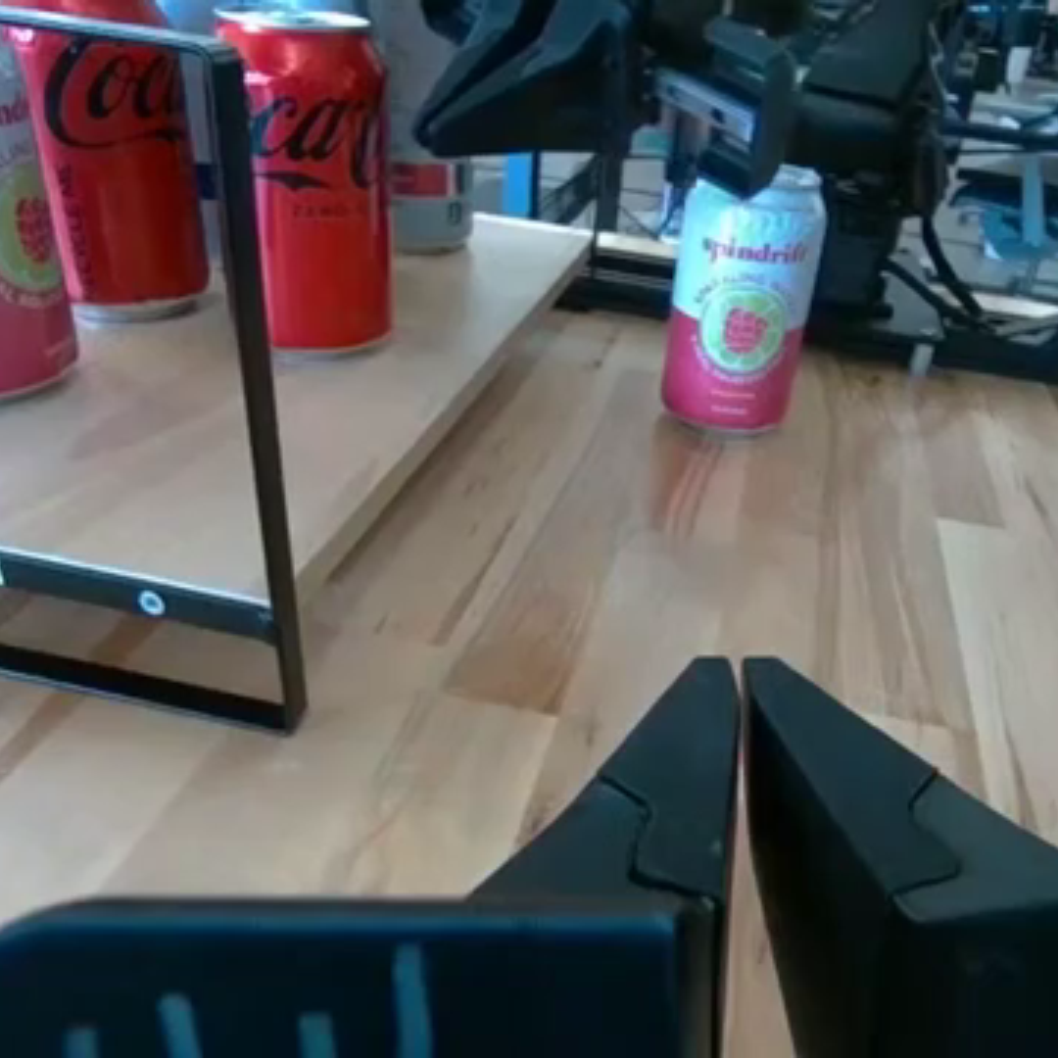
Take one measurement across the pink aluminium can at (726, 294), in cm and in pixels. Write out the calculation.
Actual span ≈ 6.3 cm
Endpoints: (673, 286), (806, 307)
Span in the image = sqrt((806 - 673)^2 + (307 - 286)^2) = 135 px
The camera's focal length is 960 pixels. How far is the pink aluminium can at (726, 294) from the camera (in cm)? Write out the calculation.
Distance = focal length * actual span / span in the image = 960 * 6.3 / 135 = 44.8 cm
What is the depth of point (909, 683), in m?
0.33
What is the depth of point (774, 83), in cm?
32.4
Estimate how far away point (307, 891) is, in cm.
22.8
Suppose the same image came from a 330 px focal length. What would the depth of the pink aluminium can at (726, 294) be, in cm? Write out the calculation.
Distance = focal length * actual span / span in the image = 330 * 6.3 / 135 = 15.4 cm
